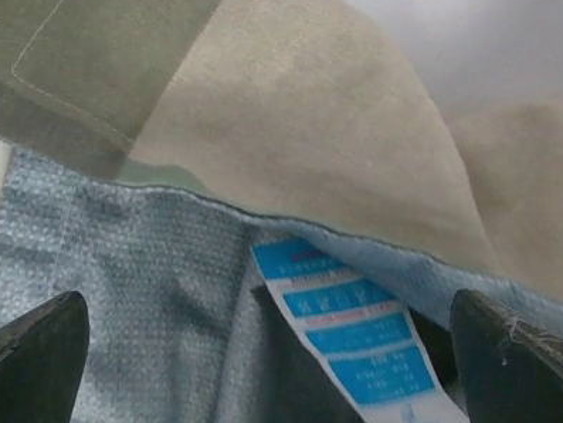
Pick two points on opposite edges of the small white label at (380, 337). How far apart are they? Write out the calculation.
Real size ≈ 3.3 cm
Opposite edges: (330, 377), (408, 316)
Size in the image = √((408 − 330)² + (377 − 316)²) = 99 px
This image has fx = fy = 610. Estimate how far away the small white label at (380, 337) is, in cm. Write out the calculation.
Depth = focal length × real size / size in the image = 610 × 3.3 / 99 = 20.3 cm
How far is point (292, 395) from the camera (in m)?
0.224
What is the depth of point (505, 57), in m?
0.270
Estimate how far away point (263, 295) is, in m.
0.214
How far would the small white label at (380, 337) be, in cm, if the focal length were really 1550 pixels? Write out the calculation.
Depth = focal length × real size / size in the image = 1550 × 3.3 / 99 = 51.7 cm
